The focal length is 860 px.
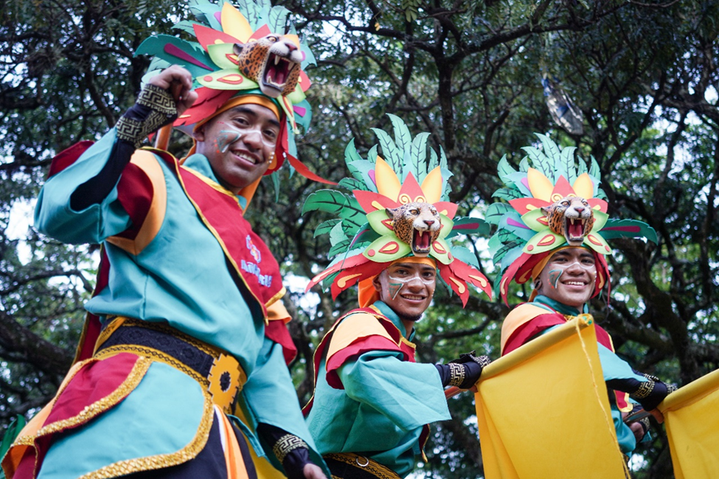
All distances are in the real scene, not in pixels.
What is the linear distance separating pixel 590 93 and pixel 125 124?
6303mm

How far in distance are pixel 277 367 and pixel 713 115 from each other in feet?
19.7

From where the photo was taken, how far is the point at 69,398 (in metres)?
2.46

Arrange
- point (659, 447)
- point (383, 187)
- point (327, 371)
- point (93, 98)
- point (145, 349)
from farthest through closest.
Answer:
point (659, 447)
point (93, 98)
point (383, 187)
point (327, 371)
point (145, 349)

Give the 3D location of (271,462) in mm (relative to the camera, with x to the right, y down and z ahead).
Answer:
(-301, 761, 2934)

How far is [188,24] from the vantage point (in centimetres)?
368

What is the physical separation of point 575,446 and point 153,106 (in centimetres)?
194

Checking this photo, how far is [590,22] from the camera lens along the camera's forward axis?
631 cm

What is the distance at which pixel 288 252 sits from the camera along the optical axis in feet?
31.0

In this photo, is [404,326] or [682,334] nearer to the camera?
[404,326]

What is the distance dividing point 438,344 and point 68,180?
27.4 ft

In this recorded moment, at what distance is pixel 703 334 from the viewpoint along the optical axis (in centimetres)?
859

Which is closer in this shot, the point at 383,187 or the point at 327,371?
the point at 327,371

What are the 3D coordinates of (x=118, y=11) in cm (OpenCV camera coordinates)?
(-195, -185, 696)

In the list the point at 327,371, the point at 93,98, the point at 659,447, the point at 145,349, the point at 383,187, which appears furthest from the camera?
the point at 659,447

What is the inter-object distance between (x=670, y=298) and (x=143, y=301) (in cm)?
604

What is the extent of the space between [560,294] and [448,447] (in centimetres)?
451

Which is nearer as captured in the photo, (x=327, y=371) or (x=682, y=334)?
(x=327, y=371)

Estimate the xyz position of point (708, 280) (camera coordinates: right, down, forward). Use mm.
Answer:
(3262, 382, 8023)

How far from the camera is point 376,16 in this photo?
6.42m

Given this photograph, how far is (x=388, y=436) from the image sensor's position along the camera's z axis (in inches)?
149

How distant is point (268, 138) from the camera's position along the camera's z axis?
10.8 ft

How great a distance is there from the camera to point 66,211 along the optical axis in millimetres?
2451
